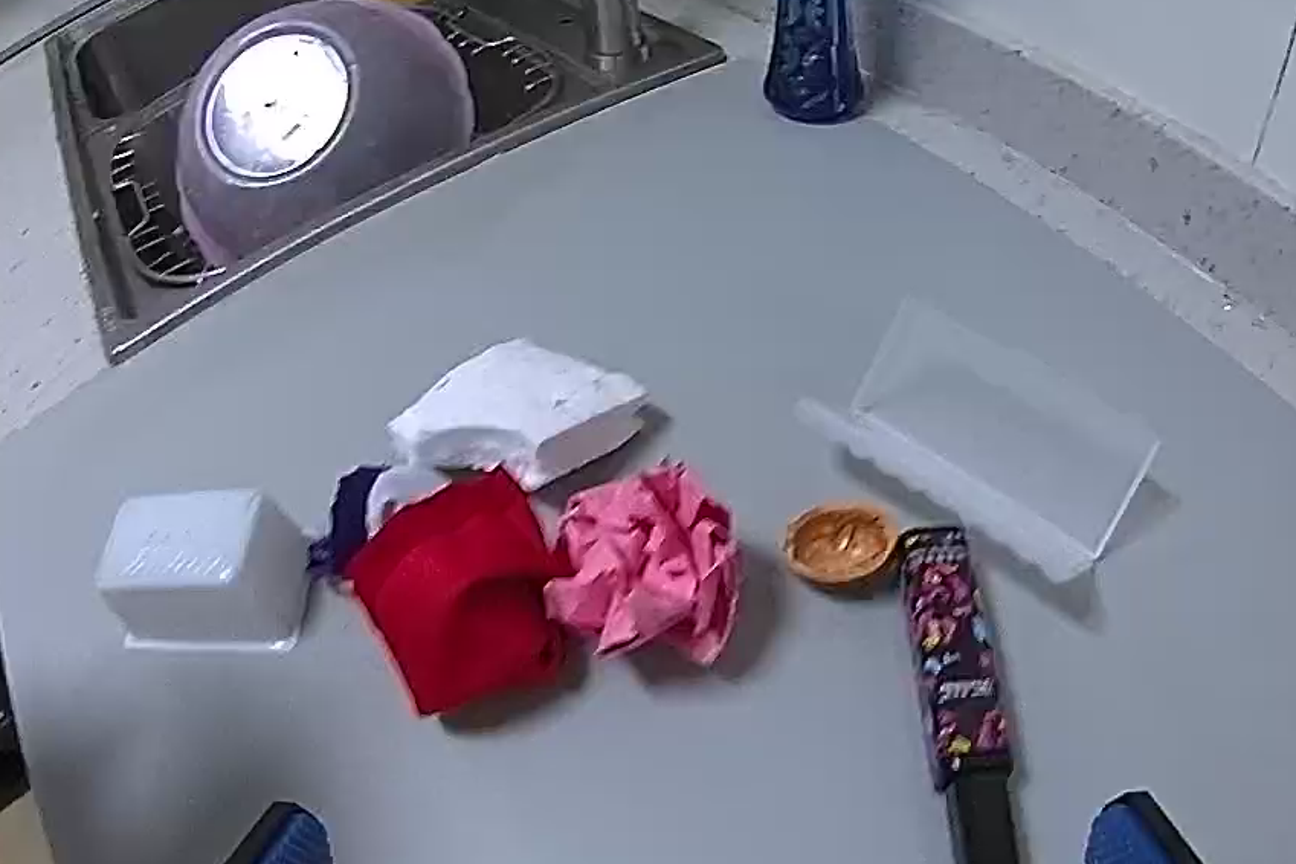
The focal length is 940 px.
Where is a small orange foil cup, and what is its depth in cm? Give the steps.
Position in the image: (837, 545)
Edge pixels: (783, 548), (896, 548)
Size in pixels = 896 - 783 = 113 px
True size ~ 3.7 cm
Distance from the camera = focal length * true size / size in pixels = 940 * 3.7 / 113 = 30.8 cm
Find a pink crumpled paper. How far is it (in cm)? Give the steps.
Position in the image: (649, 560)
Edge pixels: (637, 651), (656, 467)
Size in pixels = sqrt((656 - 637)**2 + (651 - 467)**2) = 185 px
True size ~ 5.4 cm
Distance from the camera = focal length * true size / size in pixels = 940 * 5.4 / 185 = 27.4 cm
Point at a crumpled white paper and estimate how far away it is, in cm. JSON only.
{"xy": [519, 411], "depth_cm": 31.7}
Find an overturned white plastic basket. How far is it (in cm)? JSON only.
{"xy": [200, 570], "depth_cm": 28.5}
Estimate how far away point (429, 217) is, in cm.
44.5
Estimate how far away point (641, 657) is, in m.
0.299
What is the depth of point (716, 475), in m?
0.338
